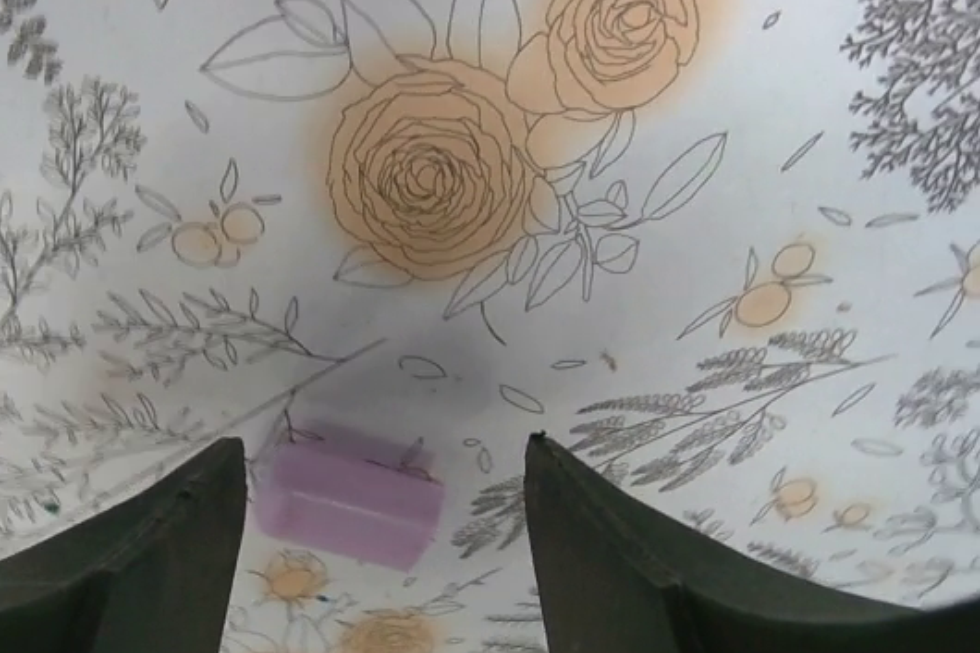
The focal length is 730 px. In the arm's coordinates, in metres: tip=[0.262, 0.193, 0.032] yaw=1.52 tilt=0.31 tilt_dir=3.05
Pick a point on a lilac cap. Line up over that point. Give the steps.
Lilac cap: pixel (328, 502)
Where the gripper would land: (386, 400)
Gap right in the picture: about -0.013 m
Gap up in the picture: about -0.017 m
Picture right, in the arm's axes = (cos(yaw), sin(yaw)) = (cos(1.52), sin(1.52)) = (0.051, 0.999)
Picture up, in the arm's axes = (-sin(yaw), cos(yaw)) = (-0.999, 0.051)
Move = gap right * picture right + gap up * picture up = -0.013 * (0.051, 0.999) + (-0.017) * (-0.999, 0.051) = (0.016, -0.014) m
Goal = tip + move = (0.262, 0.193) + (0.016, -0.014) = (0.278, 0.179) m
Distance to move = sqrt(0.016^2 + (-0.014)^2) = 0.021 m
Already lined up (within 0.02 m)? 0.021 >= 0.02, so no
